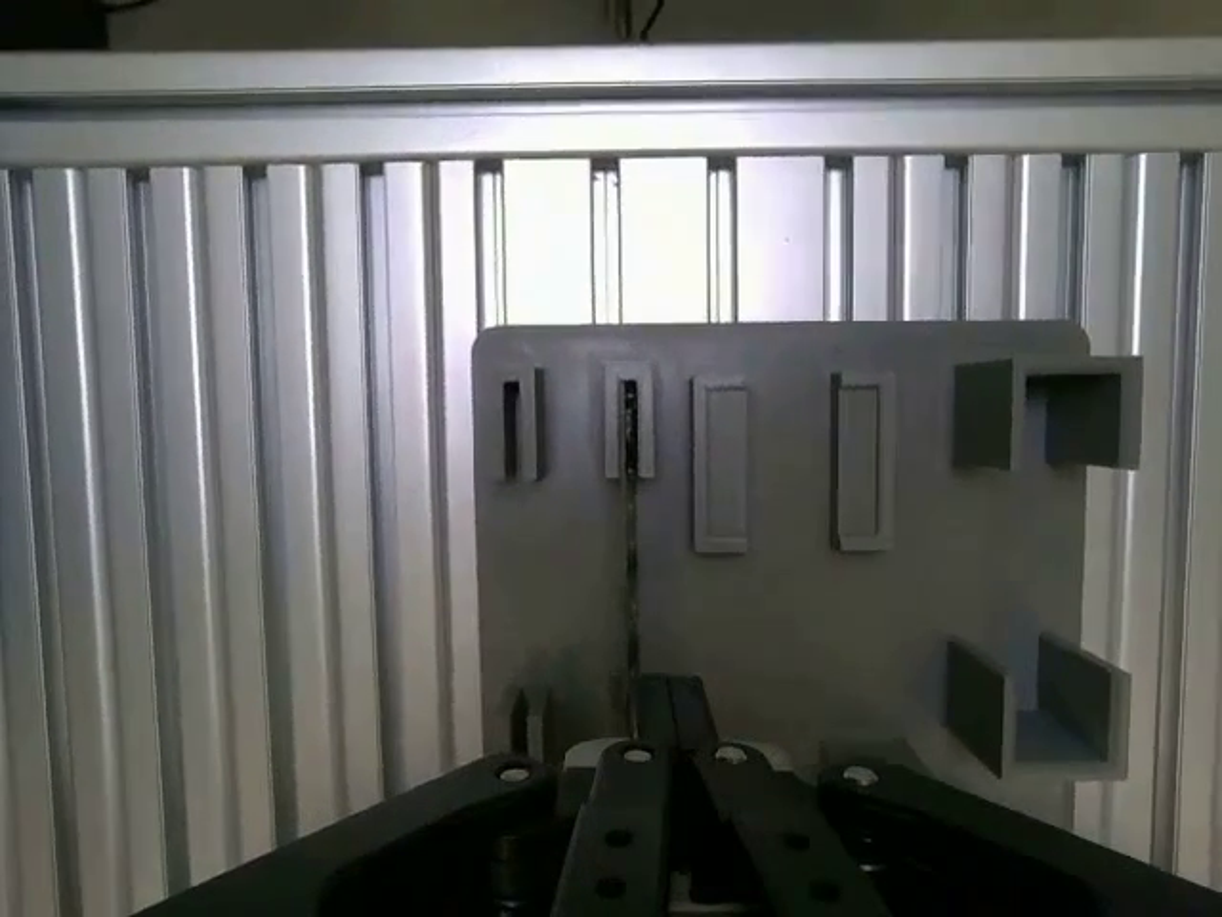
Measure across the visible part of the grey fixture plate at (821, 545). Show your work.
True span ≈ 20.7 cm
Edge pixels: (478, 554), (1081, 554)
Apparent span = 1081 - 478 = 603 px
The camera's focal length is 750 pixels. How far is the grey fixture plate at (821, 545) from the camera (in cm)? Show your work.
Depth = focal length × true span / apparent span = 750 × 20.7 / 603 = 25.7 cm
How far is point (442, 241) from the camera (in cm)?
25.6
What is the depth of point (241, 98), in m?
0.254
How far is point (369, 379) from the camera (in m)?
0.260
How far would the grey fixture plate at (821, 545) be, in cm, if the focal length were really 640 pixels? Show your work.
Depth = focal length × true span / apparent span = 640 × 20.7 / 603 = 22.0 cm
